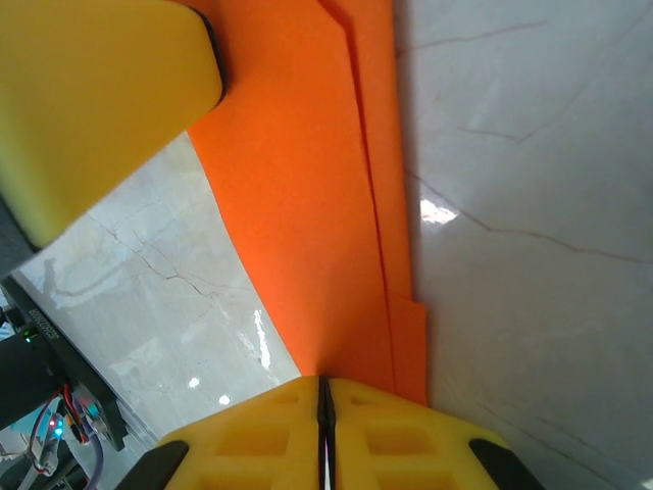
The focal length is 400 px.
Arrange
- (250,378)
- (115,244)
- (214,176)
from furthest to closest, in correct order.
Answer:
(115,244), (250,378), (214,176)

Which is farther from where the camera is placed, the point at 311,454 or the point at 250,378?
the point at 250,378

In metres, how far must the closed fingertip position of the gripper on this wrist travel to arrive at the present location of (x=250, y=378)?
0.04

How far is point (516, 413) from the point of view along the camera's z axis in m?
0.06

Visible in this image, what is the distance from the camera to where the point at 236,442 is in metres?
0.07

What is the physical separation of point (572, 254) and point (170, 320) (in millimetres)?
130

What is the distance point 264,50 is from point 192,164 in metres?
0.04

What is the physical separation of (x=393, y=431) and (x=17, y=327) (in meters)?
0.40

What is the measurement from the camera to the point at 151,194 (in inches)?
4.47

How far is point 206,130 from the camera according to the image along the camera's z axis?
0.08 metres

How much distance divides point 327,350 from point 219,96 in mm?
54

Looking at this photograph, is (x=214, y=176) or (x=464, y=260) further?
(x=214, y=176)

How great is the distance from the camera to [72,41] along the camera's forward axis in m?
0.05

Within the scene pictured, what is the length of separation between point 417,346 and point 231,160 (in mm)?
50

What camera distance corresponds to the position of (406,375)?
0.242ft

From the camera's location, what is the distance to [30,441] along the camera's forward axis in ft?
1.05

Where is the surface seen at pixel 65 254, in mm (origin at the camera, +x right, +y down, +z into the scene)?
(-132, 4, 205)

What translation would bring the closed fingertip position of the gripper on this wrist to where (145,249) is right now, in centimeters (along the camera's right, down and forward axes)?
(-6.0, -3.4, 4.0)

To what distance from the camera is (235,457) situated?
5.8cm

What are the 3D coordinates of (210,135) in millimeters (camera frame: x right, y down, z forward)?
(-22, -22, 80)

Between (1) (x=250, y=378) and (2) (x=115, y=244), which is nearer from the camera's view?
(1) (x=250, y=378)

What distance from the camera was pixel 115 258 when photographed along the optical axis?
156 mm

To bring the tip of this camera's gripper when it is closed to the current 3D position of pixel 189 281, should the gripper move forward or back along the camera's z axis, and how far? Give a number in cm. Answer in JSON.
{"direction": "forward", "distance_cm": 2.8}

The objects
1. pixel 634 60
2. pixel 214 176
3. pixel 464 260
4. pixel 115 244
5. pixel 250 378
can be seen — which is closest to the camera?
pixel 634 60

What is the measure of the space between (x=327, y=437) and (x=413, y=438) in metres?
0.02

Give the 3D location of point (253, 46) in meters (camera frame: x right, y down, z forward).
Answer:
(-0.011, -0.032, 0.063)

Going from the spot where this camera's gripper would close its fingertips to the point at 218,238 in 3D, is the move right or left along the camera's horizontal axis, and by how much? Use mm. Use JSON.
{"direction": "left", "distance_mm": 27}
